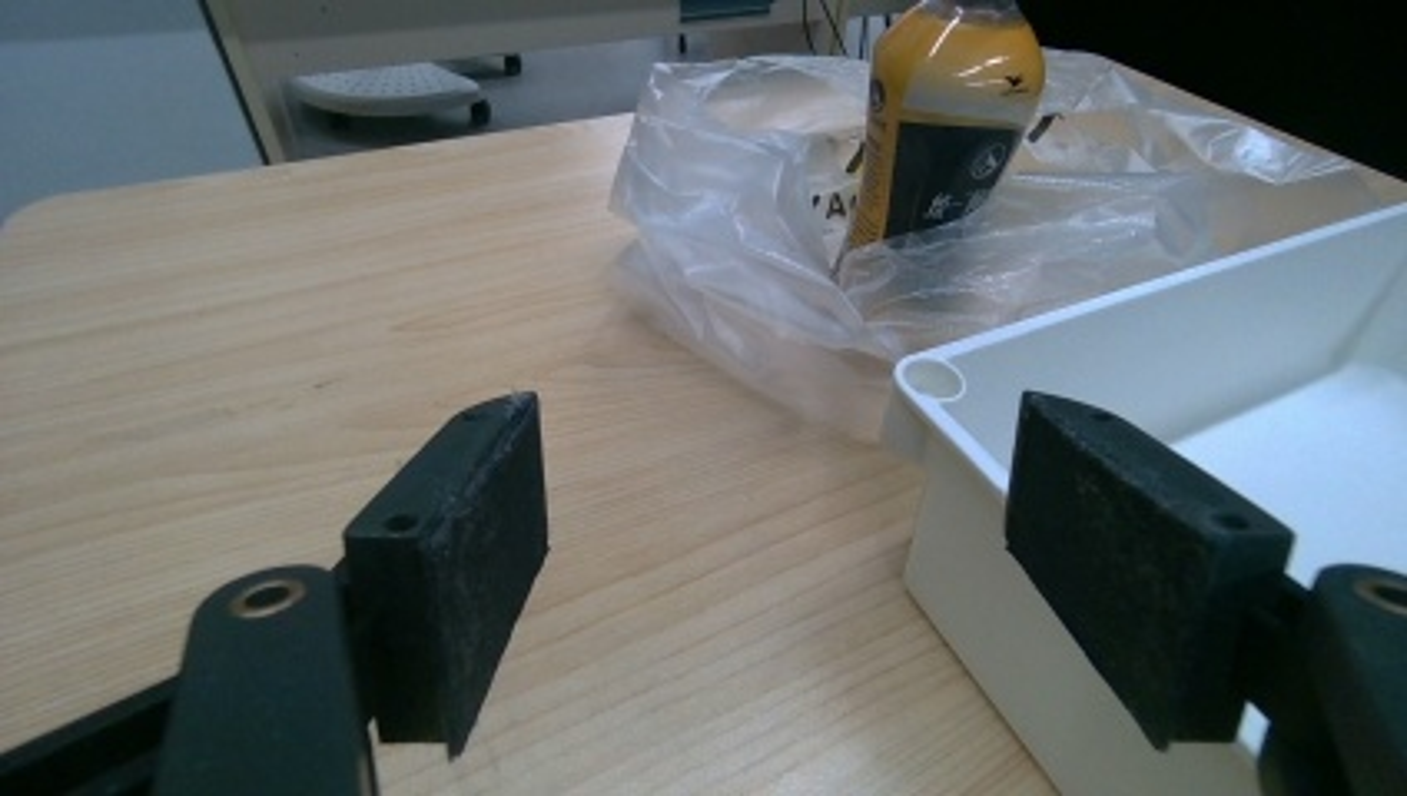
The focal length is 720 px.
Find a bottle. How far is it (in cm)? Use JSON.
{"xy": [960, 64], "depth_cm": 22.6}
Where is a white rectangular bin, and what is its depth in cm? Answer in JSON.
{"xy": [1242, 356], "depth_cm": 28.0}
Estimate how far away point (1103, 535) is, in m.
0.080
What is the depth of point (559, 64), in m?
2.112
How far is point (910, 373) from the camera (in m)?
0.196
